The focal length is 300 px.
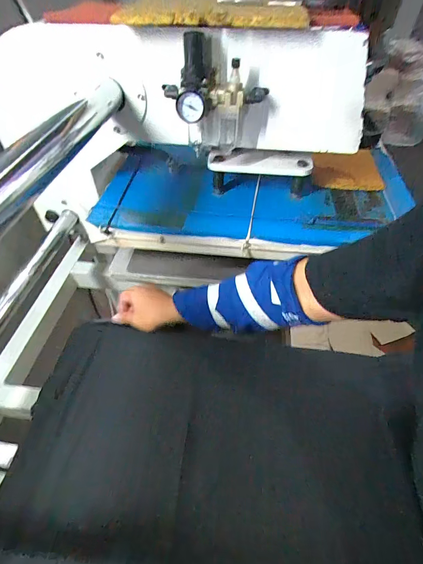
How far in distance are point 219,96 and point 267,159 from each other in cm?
15.1

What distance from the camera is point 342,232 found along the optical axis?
0.518 m

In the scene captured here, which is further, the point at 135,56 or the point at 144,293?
the point at 144,293

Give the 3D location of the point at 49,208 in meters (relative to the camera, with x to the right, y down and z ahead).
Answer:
(-0.364, -0.166, 0.680)

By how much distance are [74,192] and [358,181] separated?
59.3cm

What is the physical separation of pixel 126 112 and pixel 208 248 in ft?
0.901

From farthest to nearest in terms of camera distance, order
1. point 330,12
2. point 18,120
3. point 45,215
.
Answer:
point 45,215, point 18,120, point 330,12

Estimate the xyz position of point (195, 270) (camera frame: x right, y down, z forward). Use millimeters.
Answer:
(-34, -23, 633)

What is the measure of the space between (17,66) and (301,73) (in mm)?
456

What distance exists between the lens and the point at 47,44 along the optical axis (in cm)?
44.6

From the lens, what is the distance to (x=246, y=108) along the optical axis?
0.446 metres

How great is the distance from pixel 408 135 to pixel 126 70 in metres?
0.484

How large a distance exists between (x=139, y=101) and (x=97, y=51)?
3.25 inches

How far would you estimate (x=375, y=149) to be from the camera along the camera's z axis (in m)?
0.526

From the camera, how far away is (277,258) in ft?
1.785

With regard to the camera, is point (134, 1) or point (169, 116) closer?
point (134, 1)

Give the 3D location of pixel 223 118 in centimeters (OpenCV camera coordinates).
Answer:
(1.8, -24.0, 44.6)

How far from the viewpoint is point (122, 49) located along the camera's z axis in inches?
16.78

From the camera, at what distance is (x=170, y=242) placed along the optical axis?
0.550m

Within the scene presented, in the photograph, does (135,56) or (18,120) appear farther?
(18,120)

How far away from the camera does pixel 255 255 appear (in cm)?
54.4

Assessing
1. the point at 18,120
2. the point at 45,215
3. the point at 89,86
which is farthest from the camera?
the point at 45,215

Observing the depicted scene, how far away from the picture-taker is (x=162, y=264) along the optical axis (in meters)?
0.637
